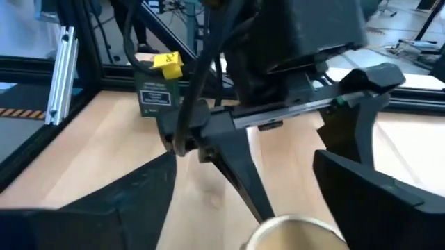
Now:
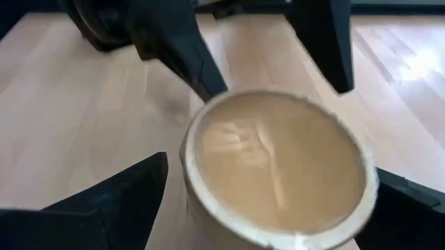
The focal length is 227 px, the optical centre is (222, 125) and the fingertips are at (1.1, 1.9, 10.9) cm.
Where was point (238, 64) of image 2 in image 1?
[268, 149]
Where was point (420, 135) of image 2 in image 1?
out of view
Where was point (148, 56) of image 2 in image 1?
[205, 161]
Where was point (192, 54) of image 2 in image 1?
[244, 173]
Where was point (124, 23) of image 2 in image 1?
[194, 140]
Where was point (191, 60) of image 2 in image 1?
[242, 177]
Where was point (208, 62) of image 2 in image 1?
[256, 181]
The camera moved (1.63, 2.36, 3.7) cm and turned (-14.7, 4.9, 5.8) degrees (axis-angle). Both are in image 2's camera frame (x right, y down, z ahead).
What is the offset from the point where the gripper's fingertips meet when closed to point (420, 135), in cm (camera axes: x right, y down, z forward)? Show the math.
In image 1: out of view, so can't triangulate
Depth by eye ≈ 21.8 cm
Right of the camera ≈ 19.3 cm
Down from the camera ≈ 0.9 cm
From the fingertips = (right, down, depth) − fingertips = (19.3, 0.9, 21.8) − (1.1, 1.9, 10.9) = (18.2, -1.0, 10.9) cm
Between the fingers? no
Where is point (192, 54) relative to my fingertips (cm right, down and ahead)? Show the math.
In image 1: (244, 173)
Lens distortion: small
With the camera's turn undone = (244, 173) rotated by (14.7, -4.9, -5.8) degrees = (226, 113)
Disparity in y = 113 − 54 = 59 px
Pixels from centre = 113 − 125 = -12 px
Depth = (focal length × move down − pixels from centre × move ahead) / disparity = (227 × 2.36 − (-12) × 3.7) / 59 = (535.72 − (-44.4)) / 59 = 580.12 / 59 = 9.8 cm
Right of the camera = (x − centre x) × depth / focal length = (192 − 222) × 9.8 / 227 = -1.3 cm
Down from the camera = (y − centre y) × depth / focal length = (54 − 125) × 9.8 / 227 = -3.1 cm
From the fingertips = (right, down, depth) − fingertips = (-1.3, -3.1, 9.8) − (1.1, 1.9, 10.9) = (-2.4, -5.0, -1.1) cm
Between the fingers? no
